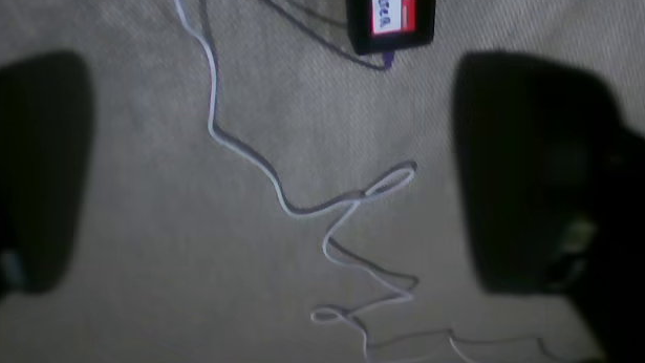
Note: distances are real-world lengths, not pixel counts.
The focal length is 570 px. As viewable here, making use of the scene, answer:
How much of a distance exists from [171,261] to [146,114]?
10.94 inches

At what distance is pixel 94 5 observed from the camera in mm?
592

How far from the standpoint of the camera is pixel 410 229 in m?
0.91

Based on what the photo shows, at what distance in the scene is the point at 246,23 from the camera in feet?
2.08

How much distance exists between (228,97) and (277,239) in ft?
0.89

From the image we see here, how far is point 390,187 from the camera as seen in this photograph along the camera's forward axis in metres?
0.84

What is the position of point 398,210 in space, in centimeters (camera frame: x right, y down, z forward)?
(11.2, 4.1, 87.9)

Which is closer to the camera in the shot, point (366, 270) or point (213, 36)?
point (213, 36)

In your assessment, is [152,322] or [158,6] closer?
[158,6]

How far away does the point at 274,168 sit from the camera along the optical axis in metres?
0.79

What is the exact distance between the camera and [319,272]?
0.95 meters

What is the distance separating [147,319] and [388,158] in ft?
1.62

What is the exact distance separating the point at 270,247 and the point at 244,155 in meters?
0.19

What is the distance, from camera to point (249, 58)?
664 millimetres

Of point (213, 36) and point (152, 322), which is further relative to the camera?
point (152, 322)

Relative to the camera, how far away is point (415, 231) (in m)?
0.92

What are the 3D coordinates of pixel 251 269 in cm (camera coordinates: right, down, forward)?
(-11.4, 13.7, 92.1)

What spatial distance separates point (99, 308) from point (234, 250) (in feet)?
0.83

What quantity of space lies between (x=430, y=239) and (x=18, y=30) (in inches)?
26.01

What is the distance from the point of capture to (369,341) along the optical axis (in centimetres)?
112.6

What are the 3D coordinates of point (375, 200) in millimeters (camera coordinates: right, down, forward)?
(78, 27, 858)
